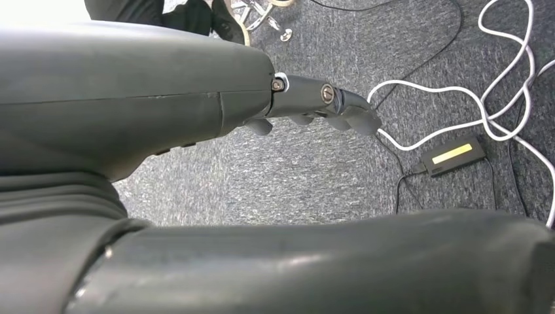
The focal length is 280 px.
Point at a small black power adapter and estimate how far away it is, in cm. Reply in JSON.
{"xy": [452, 155], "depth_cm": 44.2}
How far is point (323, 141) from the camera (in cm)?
57.3
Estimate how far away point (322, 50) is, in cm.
59.7
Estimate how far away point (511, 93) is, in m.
0.420
